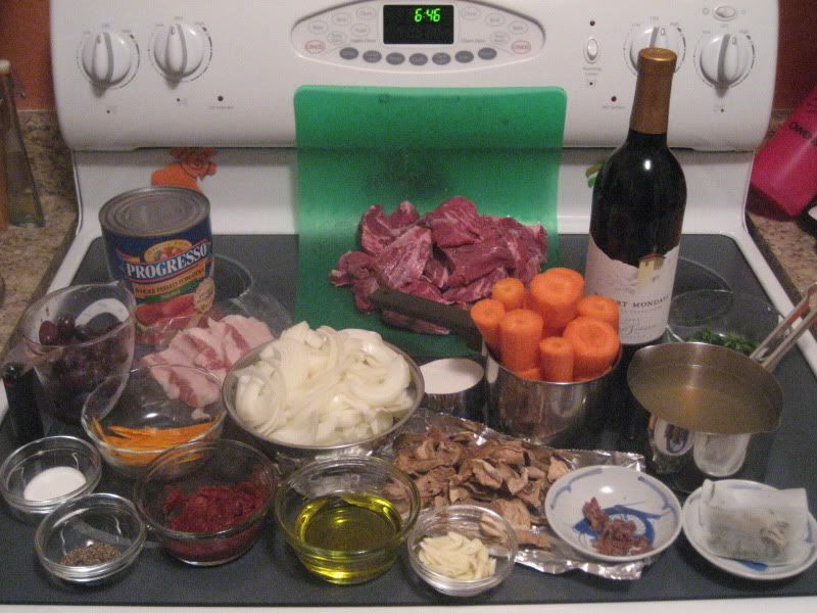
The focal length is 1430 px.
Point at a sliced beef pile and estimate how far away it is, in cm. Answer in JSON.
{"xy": [437, 255], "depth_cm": 125.8}
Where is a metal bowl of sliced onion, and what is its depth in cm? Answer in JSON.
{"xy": [322, 393], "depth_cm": 106.5}
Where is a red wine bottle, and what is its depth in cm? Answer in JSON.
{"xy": [640, 214], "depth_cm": 107.9}
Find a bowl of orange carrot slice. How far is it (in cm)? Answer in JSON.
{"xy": [546, 354], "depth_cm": 105.8}
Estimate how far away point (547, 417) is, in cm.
108.6
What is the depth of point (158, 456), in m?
1.056
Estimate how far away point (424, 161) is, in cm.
130.9
